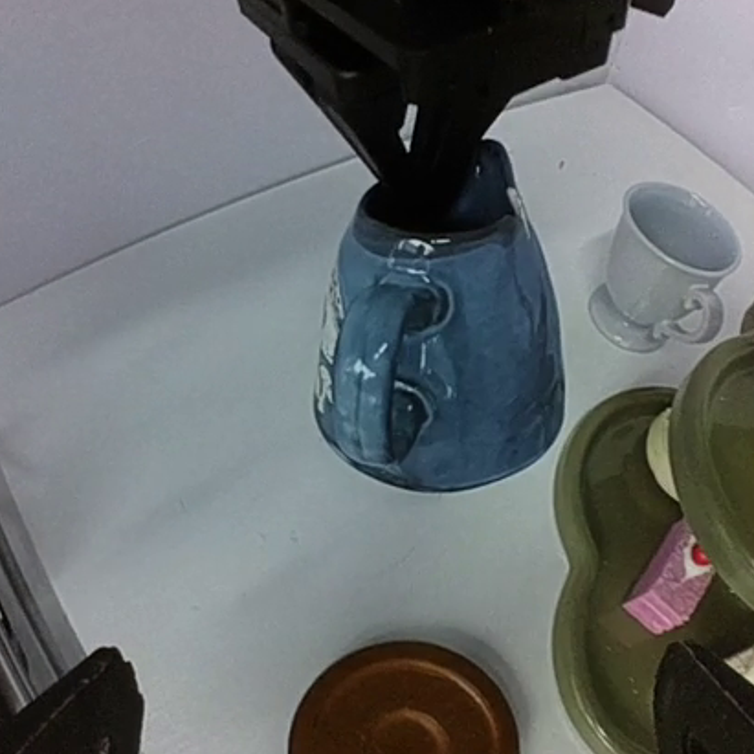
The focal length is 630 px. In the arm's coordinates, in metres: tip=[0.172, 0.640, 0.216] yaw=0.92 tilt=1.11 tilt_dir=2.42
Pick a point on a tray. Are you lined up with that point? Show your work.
Tray: at (611, 507)
Going straight down, the gripper lands at: (341, 747)
Gap right in the image ≈ 0.152 m
Gap up in the image ≈ 0.130 m
Image right, in the arm's axes = (cos(yaw), sin(yaw)) = (cos(0.92), sin(0.92)) = (0.606, 0.796)
Image up, in the arm's axes = (-sin(yaw), cos(yaw)) = (-0.796, 0.606)
Move = gap right * image right + gap up * image up = 0.152 * (0.606, 0.796) + 0.130 * (-0.796, 0.606) = (-0.011, 0.200) m
New position = tip + move = (0.172, 0.640) + (-0.011, 0.200) = (0.161, 0.840) m
Distance to move = sqrt((-0.011)^2 + 0.200^2) = 0.200 m
Lined up (within 0.02 m)? 0.200 >= 0.02, so no
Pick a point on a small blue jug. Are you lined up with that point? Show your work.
Small blue jug: at (441, 382)
Going straight down, the gripper lands at: (341, 747)
Gap right in the image ≈ 0.018 m
Gap up in the image ≈ 0.090 m
Image right, in the arm's axes = (cos(yaw), sin(yaw)) = (cos(0.92), sin(0.92)) = (0.606, 0.796)
Image up, in the arm's axes = (-sin(yaw), cos(yaw)) = (-0.796, 0.606)
Move = gap right * image right + gap up * image up = 0.018 * (0.606, 0.796) + 0.090 * (-0.796, 0.606) = (-0.061, 0.069) m
New position = tip + move = (0.172, 0.640) + (-0.061, 0.069) = (0.111, 0.709) m
Distance to move = sqrt((-0.061)^2 + 0.069^2) = 0.092 m
Lined up (within 0.02 m)? 0.092 >= 0.02, so no
